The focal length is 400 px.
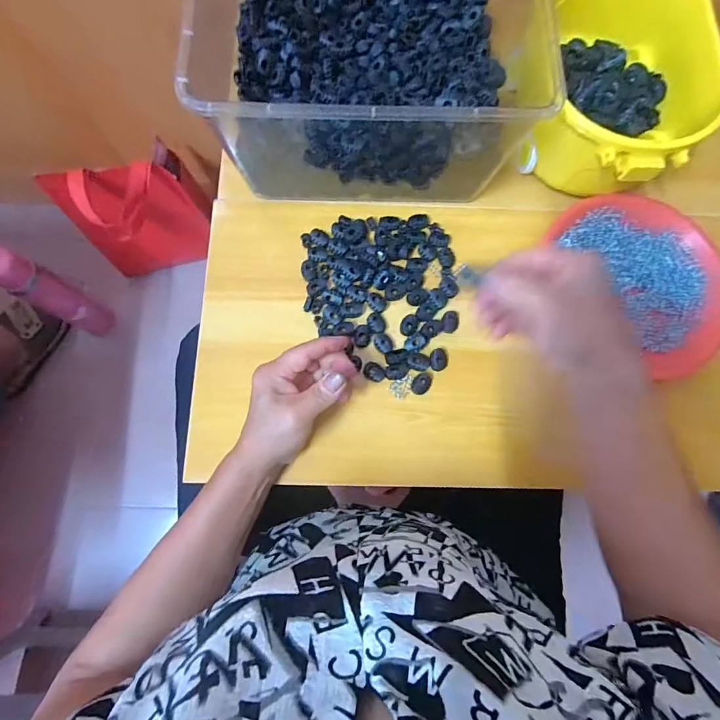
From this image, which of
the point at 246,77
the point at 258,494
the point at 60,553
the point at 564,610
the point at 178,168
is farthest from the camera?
the point at 60,553

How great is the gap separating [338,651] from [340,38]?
1.749ft

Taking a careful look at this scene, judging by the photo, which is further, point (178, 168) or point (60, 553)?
point (60, 553)

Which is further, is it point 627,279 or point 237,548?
point 627,279

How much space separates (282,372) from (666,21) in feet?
1.741

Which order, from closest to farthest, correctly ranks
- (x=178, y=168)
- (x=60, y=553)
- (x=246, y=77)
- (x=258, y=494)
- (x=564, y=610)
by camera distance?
(x=258, y=494) → (x=246, y=77) → (x=564, y=610) → (x=178, y=168) → (x=60, y=553)

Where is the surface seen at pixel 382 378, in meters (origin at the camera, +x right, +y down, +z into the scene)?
(0.022, 0.018, 0.397)

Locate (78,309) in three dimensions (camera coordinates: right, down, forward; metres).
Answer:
(-0.595, -0.107, 0.852)

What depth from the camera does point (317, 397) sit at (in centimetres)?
32.5

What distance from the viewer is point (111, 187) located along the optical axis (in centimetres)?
69.3

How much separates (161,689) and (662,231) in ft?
1.864

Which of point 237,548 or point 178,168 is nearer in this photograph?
point 237,548

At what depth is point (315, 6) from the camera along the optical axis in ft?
1.421

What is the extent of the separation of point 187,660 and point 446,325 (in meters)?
0.329

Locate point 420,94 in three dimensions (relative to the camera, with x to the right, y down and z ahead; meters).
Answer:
(0.058, -0.255, 0.386)

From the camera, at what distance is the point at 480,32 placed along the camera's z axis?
1.390 ft

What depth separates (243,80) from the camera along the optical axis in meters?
0.391

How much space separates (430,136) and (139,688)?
435 mm

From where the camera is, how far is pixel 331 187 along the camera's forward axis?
1.446 feet

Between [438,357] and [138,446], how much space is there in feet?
2.492

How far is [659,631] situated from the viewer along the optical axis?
24.6cm

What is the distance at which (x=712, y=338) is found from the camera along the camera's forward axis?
0.399 meters

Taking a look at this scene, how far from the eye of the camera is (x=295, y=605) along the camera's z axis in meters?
0.231
